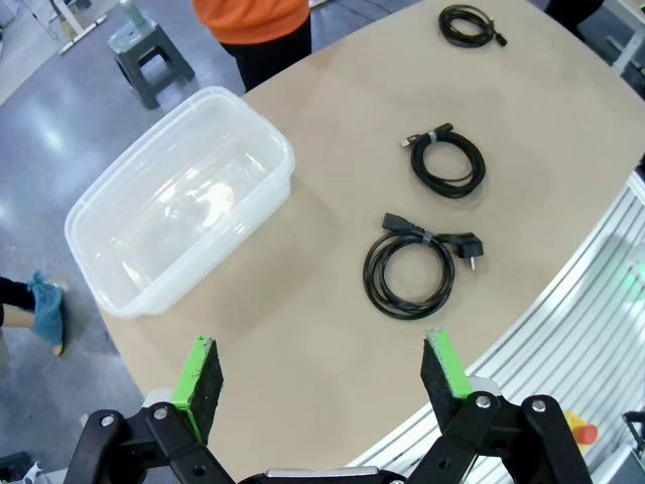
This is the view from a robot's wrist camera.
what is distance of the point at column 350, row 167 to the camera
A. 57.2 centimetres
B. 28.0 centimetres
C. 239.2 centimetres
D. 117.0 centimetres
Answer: A.
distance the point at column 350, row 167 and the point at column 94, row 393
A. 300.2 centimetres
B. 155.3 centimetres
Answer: B.
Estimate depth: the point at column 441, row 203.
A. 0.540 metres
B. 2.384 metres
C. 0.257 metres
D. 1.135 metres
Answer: A.
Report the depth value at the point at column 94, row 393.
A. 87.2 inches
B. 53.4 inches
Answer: B.
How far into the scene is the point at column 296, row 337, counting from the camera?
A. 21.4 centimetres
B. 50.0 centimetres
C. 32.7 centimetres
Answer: B.
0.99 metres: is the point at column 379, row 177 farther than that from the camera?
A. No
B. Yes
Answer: A.
